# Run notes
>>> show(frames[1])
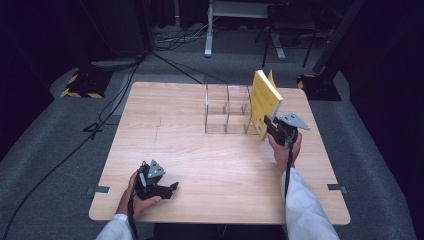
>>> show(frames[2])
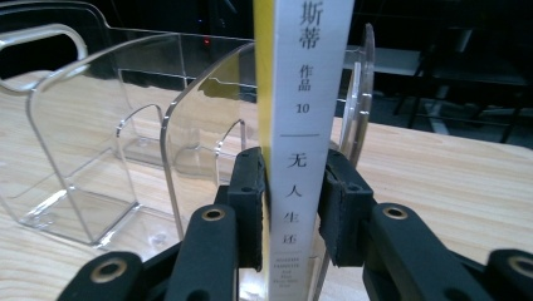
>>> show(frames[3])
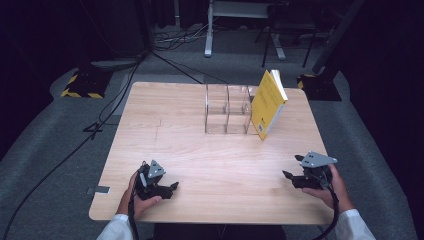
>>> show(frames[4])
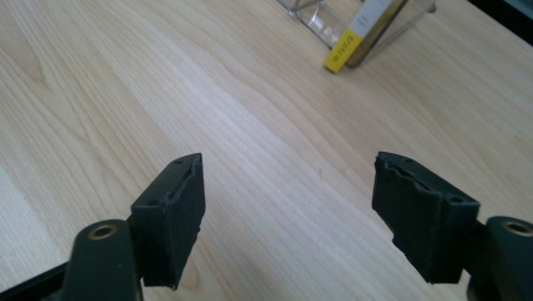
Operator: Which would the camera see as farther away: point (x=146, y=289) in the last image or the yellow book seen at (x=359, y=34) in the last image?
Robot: the yellow book seen at (x=359, y=34) in the last image
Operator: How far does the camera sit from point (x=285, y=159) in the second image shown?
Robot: 7.4 cm
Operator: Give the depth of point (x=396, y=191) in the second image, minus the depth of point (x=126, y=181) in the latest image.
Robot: 10.8 cm
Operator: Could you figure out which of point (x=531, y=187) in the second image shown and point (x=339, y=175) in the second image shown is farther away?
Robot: point (x=531, y=187) in the second image shown
